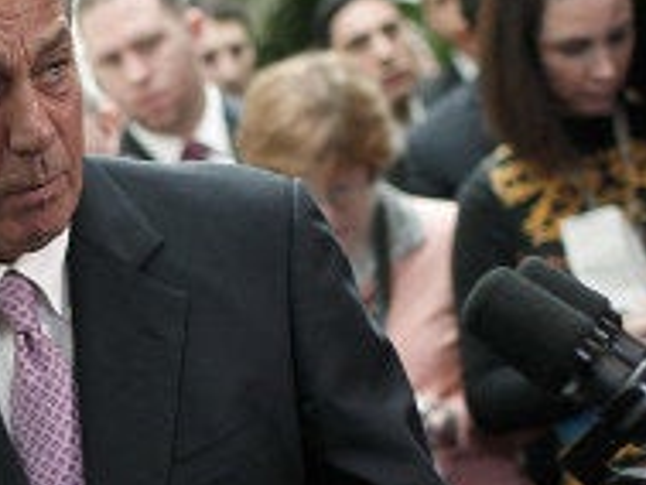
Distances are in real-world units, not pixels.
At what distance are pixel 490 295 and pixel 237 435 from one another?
46 centimetres

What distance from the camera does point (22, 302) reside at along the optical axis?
2.18 meters

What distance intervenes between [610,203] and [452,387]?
0.48 m

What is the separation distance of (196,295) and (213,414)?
129mm

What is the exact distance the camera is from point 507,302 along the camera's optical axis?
1.72 metres

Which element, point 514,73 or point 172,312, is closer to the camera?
point 172,312

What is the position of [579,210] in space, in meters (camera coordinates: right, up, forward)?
(0.43, 0.05, 3.74)

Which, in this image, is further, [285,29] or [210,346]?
[285,29]

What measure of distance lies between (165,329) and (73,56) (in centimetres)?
28

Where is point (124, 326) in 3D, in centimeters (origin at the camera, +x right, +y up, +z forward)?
(-20, -8, 216)

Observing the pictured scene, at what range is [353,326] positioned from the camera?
7.21ft

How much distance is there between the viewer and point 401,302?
4086 mm

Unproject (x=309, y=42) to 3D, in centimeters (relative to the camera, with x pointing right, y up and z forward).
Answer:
(-6, 86, 955)

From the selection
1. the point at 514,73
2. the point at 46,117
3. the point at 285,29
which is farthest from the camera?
the point at 285,29

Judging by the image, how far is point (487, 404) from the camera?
361cm

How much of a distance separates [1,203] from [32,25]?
0.59ft

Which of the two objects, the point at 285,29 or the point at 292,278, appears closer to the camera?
the point at 292,278

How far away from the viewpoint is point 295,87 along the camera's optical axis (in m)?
4.15

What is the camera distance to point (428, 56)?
29.0 feet

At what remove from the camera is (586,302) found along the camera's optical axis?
172 centimetres

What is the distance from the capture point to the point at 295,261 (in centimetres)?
219

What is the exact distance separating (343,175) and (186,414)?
1990 millimetres

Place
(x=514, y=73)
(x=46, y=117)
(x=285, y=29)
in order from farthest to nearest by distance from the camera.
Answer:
(x=285, y=29) > (x=514, y=73) > (x=46, y=117)
